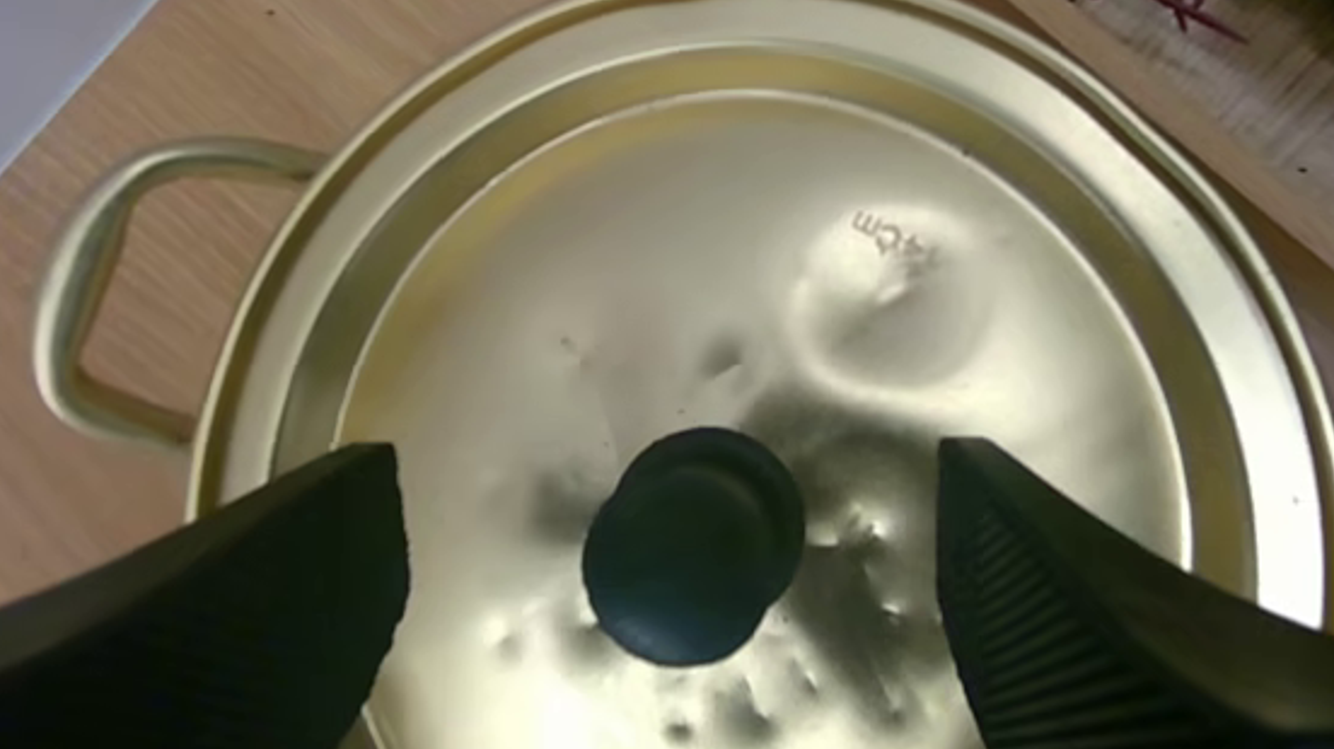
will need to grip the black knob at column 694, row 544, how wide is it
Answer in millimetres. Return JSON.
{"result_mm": 25}
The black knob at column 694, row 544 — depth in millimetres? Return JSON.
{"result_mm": 111}
